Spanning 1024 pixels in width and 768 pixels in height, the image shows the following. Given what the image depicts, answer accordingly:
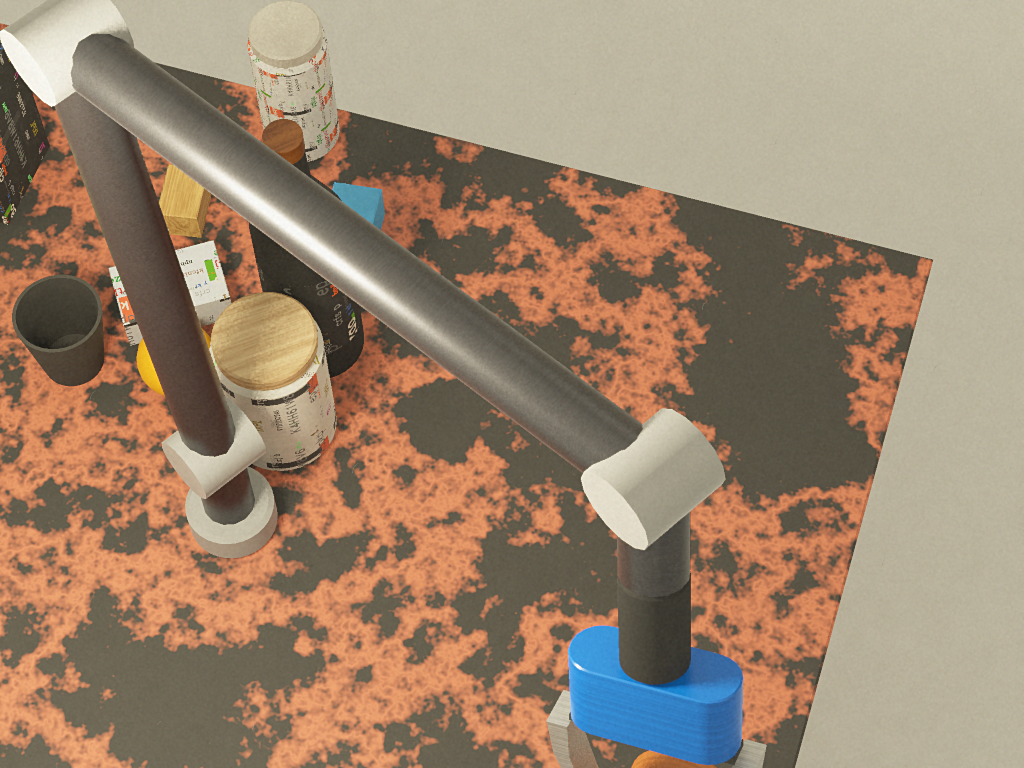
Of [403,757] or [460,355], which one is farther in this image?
[403,757]

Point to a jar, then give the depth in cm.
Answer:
[276,376], 181.6 cm

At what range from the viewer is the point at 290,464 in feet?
6.329

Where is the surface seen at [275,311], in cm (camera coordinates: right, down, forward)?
(-18.3, -5.6, 184.4)

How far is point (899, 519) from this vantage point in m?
2.757

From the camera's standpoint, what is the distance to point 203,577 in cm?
190.0

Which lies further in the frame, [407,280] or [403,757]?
[403,757]

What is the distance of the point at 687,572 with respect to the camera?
1.343m

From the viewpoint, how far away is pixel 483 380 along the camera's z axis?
4.336ft

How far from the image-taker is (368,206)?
201.6 centimetres

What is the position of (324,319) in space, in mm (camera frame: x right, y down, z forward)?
(-150, -52, 1902)

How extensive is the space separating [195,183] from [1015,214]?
1280mm

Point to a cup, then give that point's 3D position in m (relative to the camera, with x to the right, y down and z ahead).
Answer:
(62,328), at (-0.377, -0.047, 1.996)

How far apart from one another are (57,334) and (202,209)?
16.5cm

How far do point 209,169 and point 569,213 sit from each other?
72.4cm

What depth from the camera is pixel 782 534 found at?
1.909 m

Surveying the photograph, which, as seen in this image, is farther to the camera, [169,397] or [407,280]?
[169,397]

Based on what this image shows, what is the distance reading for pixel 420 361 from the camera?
1991mm

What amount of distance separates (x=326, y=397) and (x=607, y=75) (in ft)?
4.176
